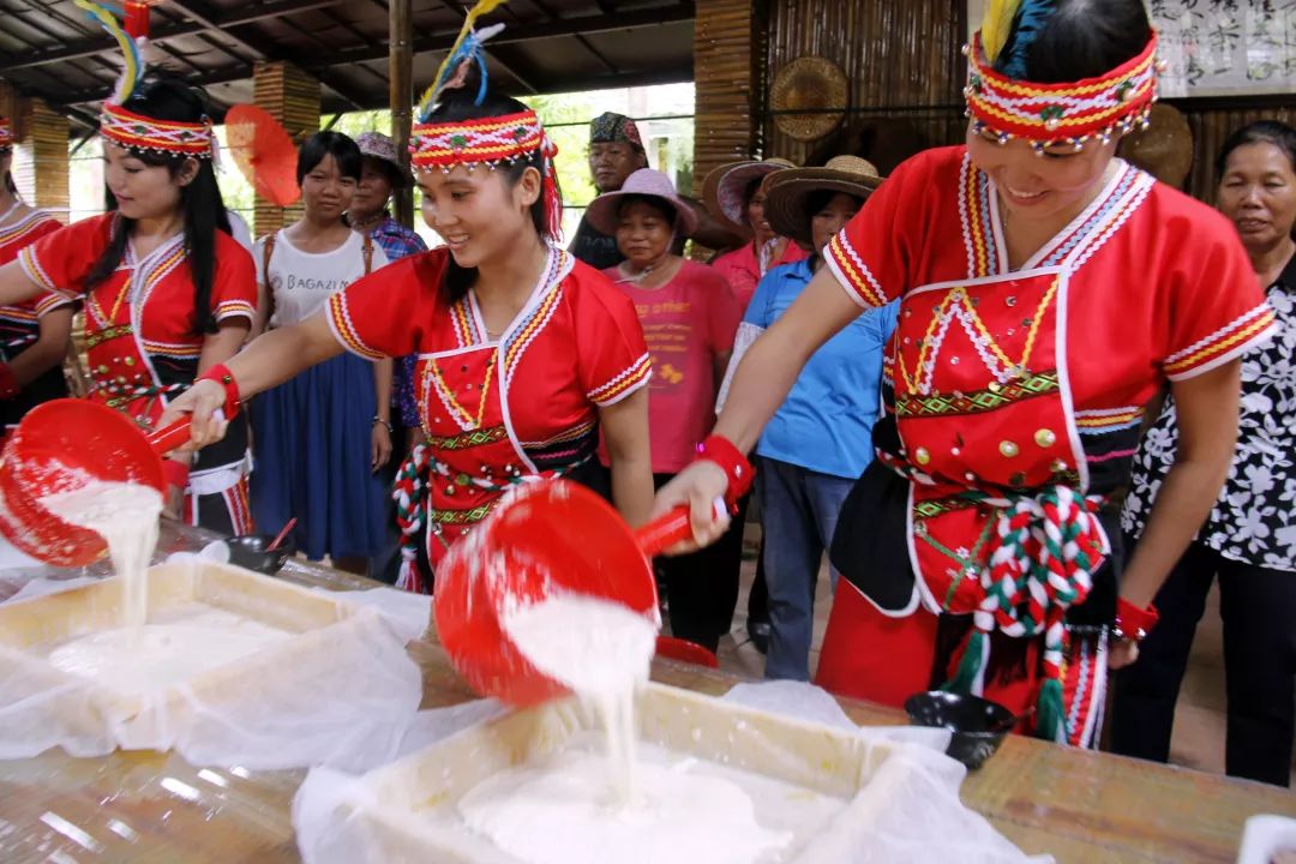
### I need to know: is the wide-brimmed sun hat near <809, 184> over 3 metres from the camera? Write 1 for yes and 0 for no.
1

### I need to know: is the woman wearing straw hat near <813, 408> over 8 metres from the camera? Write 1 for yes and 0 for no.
0

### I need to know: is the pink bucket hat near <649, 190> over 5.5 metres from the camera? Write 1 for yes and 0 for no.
0

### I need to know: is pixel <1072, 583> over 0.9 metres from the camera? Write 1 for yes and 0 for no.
1

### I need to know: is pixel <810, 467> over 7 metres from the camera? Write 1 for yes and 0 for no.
0

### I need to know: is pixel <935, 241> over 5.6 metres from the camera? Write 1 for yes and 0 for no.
0

